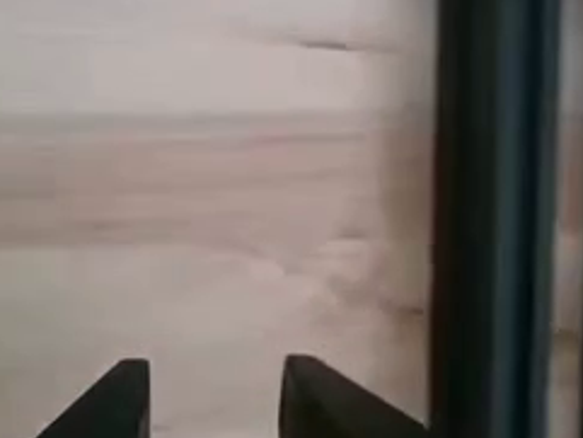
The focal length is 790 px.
The z-distance from the camera to the point at column 110, row 400 is 8.5 cm.
Depth-wise, of the point at column 95, row 134 and the point at column 417, row 395, the nearer is the point at column 95, row 134.
The depth of the point at column 255, row 146 is 18.1 cm.
Of the point at column 371, row 10 and the point at column 410, row 436, the one nearer the lens is the point at column 410, row 436.
The distance from the point at column 255, row 146 to the point at column 95, row 134 is 3.8 cm.
The estimated depth of the point at column 504, row 39 from the camera is 20.0 cm.
